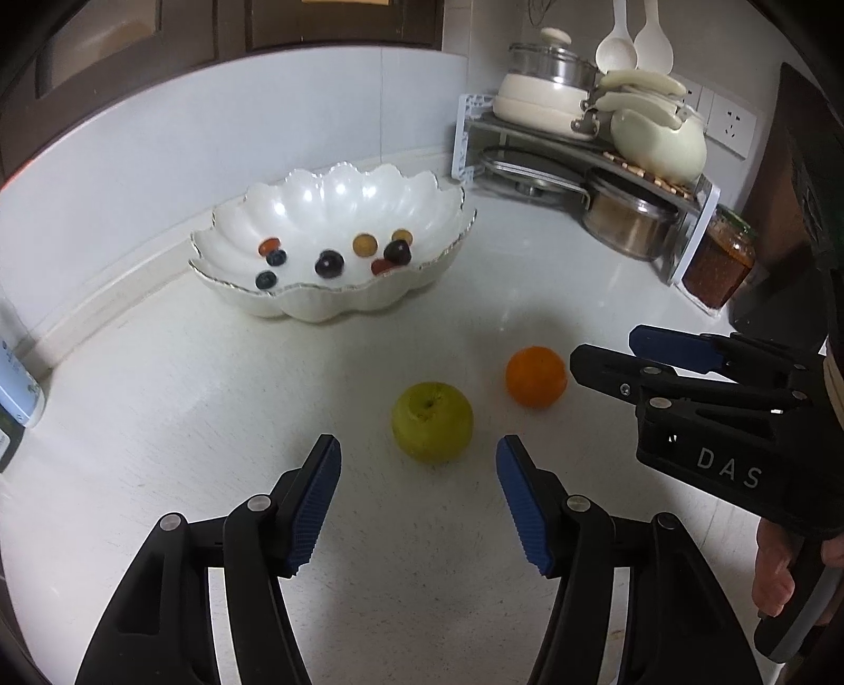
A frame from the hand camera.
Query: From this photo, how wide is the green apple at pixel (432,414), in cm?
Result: 4.6 centimetres
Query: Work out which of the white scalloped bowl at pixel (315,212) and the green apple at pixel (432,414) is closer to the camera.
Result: the green apple
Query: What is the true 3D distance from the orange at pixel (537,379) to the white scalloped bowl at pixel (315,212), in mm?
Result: 337 millimetres
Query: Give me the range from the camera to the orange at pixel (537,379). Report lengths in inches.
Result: 8.1 inches
